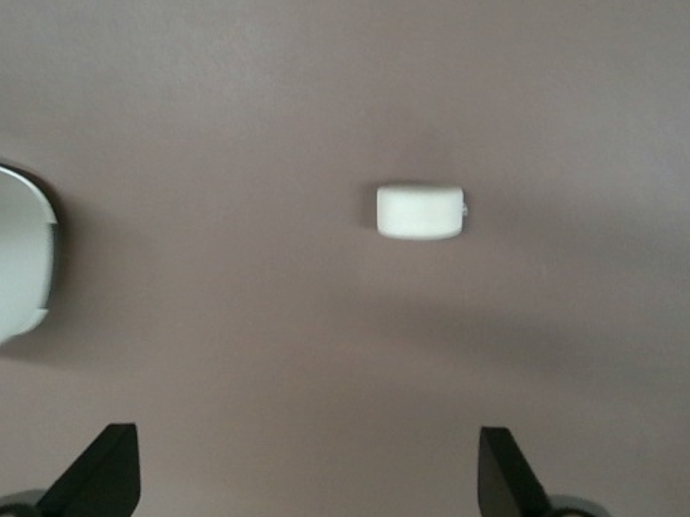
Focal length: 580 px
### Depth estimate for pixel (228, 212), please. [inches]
17.5 inches

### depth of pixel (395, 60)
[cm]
41.6 centimetres

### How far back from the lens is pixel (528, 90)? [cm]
42.0 centimetres

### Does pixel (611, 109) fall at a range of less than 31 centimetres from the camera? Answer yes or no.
No

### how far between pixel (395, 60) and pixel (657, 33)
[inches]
7.5 inches

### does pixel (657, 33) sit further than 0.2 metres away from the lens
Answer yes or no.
Yes

